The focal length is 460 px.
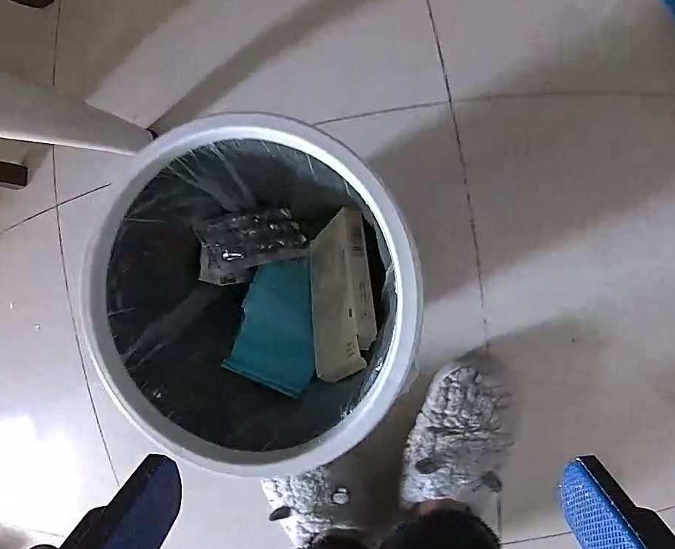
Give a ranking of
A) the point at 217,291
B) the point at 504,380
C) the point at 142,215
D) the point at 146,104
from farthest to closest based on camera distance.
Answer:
the point at 146,104 → the point at 504,380 → the point at 217,291 → the point at 142,215

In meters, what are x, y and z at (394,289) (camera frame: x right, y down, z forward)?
(0.037, 0.010, 0.291)

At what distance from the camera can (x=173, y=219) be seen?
374 mm

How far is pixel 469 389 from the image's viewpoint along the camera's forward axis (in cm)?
48.5

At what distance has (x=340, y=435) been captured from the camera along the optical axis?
0.279 m

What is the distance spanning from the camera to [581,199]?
490mm

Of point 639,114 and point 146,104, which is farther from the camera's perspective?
point 146,104

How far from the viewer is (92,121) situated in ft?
1.454

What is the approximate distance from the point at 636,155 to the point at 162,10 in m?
0.691

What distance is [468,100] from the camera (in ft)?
1.672

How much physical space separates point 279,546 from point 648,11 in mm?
950

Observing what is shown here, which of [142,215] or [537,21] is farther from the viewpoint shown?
[537,21]

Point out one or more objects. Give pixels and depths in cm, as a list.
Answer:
- silver foil blister pack (251, 240): 43.1 cm

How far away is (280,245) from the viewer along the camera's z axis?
0.439 metres

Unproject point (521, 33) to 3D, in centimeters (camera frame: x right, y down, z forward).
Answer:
(22.5, -31.5, 49.0)

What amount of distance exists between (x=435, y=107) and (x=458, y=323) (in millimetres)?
261

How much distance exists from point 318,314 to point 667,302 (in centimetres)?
44.2

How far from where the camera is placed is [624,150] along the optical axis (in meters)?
0.475
